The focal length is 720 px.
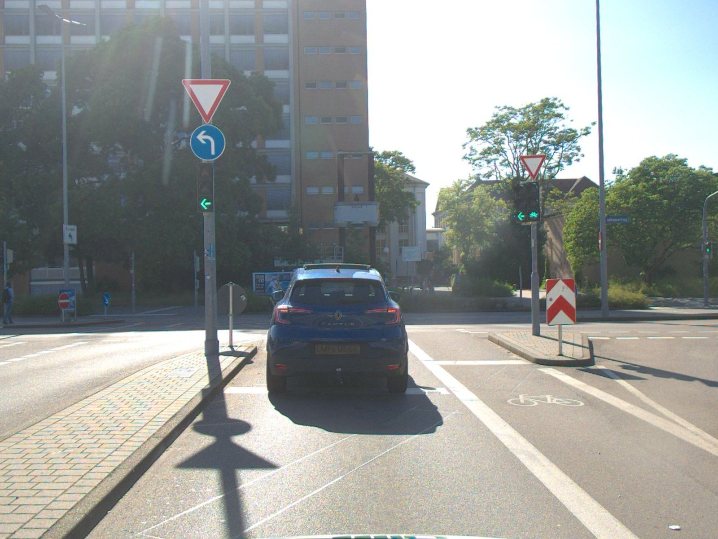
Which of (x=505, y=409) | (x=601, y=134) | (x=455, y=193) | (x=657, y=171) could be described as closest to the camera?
(x=505, y=409)

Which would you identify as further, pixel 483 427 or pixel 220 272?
pixel 220 272

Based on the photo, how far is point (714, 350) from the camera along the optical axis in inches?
538

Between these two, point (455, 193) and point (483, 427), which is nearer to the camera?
point (483, 427)

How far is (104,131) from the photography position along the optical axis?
47.3m

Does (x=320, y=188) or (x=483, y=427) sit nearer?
(x=483, y=427)

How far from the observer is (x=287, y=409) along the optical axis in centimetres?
807

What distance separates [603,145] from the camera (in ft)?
80.5

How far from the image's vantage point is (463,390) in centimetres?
933

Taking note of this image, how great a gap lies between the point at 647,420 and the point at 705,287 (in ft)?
133

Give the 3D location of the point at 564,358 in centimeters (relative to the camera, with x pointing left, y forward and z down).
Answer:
(-344, 1217, 142)

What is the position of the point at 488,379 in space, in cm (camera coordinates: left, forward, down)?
(-184, 1040, 149)

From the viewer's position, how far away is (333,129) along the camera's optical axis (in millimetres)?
78408

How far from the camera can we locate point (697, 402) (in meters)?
8.54

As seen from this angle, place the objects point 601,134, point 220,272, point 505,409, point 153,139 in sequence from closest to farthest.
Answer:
1. point 505,409
2. point 601,134
3. point 153,139
4. point 220,272

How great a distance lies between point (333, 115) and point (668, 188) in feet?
143

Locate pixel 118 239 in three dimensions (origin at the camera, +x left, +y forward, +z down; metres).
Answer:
(16.57, 49.82, -1.96)

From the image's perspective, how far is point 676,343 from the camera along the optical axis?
14.7 metres

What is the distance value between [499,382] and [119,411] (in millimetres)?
5266

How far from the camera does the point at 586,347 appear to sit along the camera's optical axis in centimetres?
1341

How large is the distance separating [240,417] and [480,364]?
214 inches

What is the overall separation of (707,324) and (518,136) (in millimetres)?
48664

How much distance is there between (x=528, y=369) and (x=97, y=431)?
23.0ft
